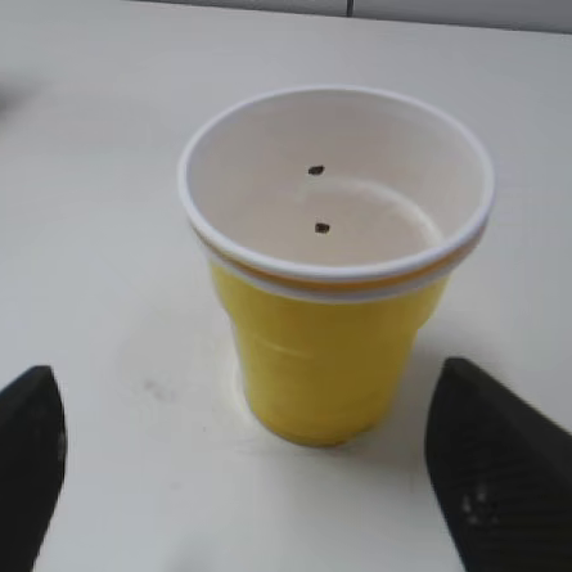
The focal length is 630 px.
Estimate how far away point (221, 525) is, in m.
0.172
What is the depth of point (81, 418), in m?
0.197
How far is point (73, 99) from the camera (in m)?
0.333
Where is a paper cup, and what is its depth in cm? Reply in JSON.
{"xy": [337, 202], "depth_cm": 18.3}
